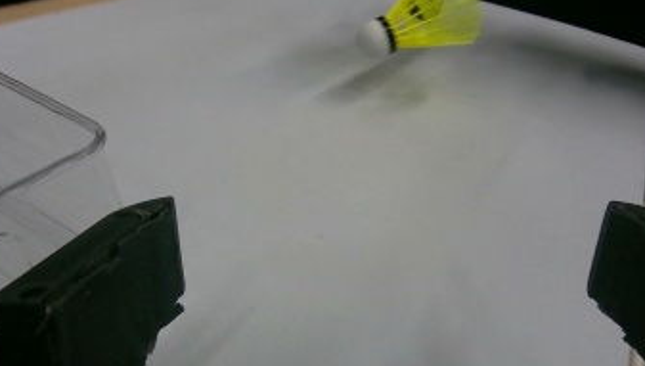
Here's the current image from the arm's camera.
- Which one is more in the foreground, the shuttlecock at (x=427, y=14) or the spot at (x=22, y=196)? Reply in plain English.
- The shuttlecock at (x=427, y=14) and the spot at (x=22, y=196) differ in depth, and the closer of them is the spot at (x=22, y=196).
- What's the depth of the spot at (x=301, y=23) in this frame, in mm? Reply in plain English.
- Measured from the camera, the spot at (x=301, y=23) is 436 mm away.
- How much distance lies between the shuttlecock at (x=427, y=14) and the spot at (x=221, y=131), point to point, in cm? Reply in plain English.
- Straight-line distance, the shuttlecock at (x=427, y=14) to the spot at (x=221, y=131): 16.4 cm.
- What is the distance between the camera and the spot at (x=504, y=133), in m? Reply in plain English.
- The depth of the spot at (x=504, y=133) is 0.307 m.
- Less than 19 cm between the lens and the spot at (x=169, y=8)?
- no
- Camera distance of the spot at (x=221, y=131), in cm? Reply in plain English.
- The distance between the lens and the spot at (x=221, y=131) is 27.8 cm.
